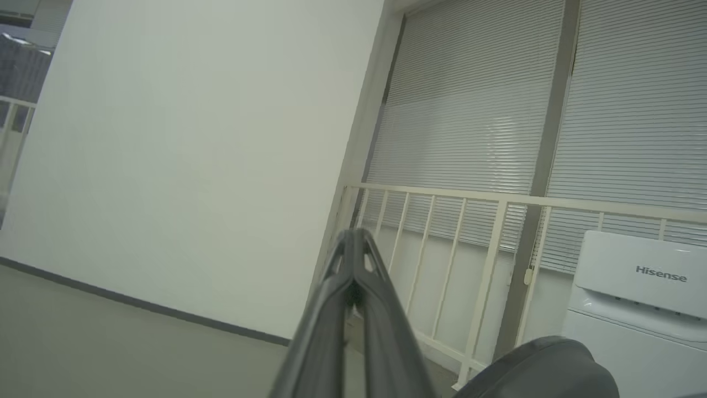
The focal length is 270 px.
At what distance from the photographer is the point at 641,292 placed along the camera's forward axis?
1.137 ft

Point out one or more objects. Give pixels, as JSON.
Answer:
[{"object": "cream railing", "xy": [497, 199]}]

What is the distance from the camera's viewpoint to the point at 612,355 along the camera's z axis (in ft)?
1.130

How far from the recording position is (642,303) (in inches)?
13.50

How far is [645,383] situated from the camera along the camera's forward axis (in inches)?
12.43

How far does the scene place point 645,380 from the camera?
1.036 ft

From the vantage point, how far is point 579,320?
1.242 ft
